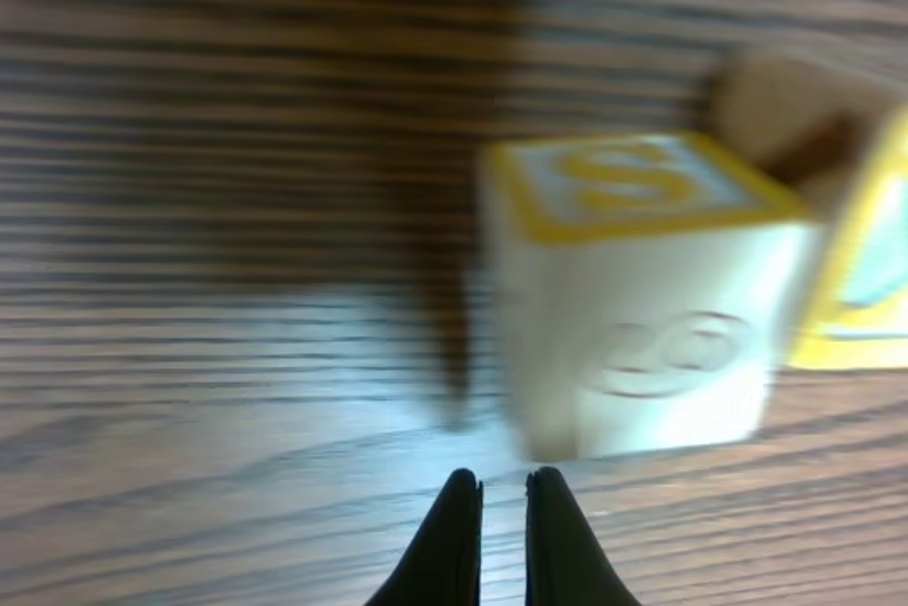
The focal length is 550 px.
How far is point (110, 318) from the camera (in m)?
0.08
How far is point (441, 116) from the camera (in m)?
0.07
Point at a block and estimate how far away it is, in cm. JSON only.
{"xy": [649, 241], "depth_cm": 5.2}
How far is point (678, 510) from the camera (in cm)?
12.7
